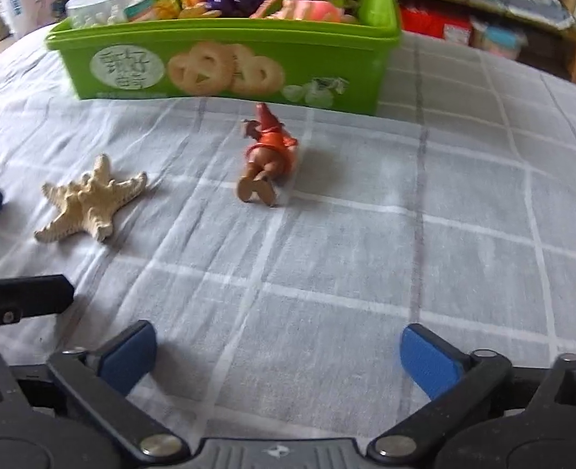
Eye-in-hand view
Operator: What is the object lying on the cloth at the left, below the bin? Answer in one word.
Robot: Starfish
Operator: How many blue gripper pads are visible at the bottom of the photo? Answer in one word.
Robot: Two
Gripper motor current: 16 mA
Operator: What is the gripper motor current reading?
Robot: The gripper motor current is 16 mA.
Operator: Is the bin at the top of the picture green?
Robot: Yes, the bin is green.
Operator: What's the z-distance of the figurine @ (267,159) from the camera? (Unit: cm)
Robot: 20.1
